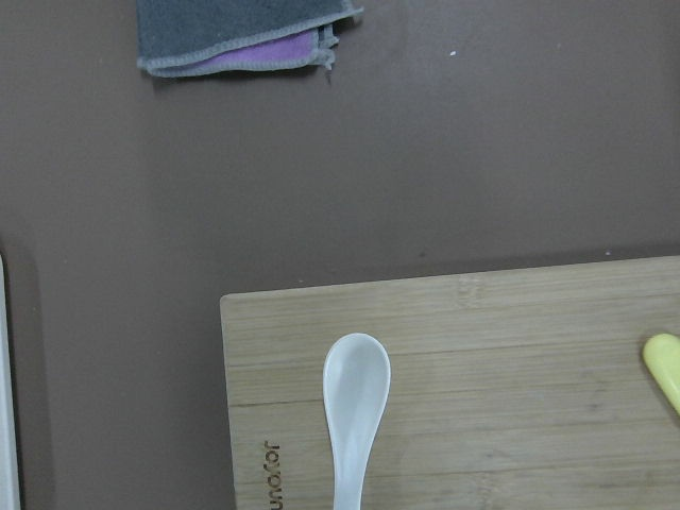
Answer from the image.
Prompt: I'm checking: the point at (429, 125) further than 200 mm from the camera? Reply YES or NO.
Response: YES

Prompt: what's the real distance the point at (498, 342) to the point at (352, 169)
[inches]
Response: Around 5.2 in

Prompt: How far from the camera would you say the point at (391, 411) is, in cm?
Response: Around 27.7 cm

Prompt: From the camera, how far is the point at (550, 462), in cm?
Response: Around 26.9 cm

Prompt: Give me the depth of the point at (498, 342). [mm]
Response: Around 273 mm

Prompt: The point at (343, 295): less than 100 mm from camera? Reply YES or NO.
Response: NO

